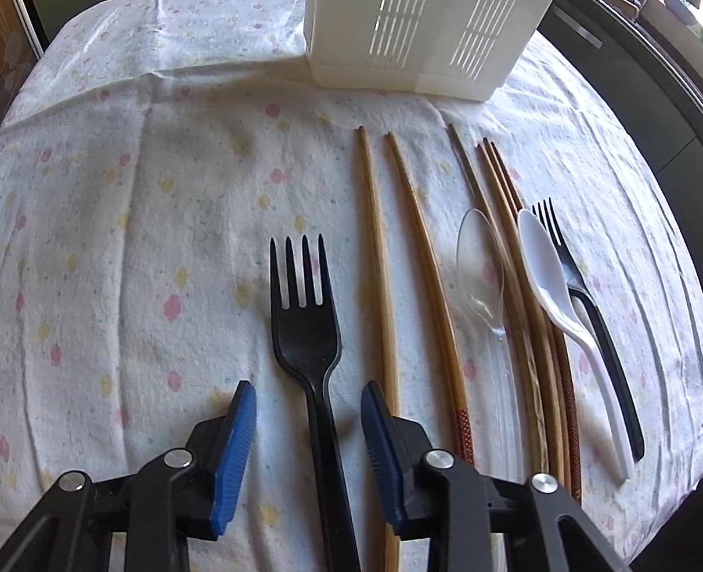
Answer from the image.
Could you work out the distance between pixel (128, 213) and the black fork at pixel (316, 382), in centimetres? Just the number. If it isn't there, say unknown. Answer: 11.6
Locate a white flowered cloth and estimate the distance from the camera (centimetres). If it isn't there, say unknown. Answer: (107, 249), 13.3 cm
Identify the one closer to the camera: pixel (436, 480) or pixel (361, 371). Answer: pixel (436, 480)
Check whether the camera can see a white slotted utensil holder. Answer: yes
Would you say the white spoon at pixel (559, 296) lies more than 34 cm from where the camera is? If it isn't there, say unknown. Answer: no
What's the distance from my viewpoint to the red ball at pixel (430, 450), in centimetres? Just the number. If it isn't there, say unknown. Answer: unknown
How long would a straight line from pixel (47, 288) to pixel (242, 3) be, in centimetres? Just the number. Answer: 28.7
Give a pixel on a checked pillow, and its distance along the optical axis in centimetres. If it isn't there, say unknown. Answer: unknown
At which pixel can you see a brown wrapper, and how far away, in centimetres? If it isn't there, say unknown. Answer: unknown
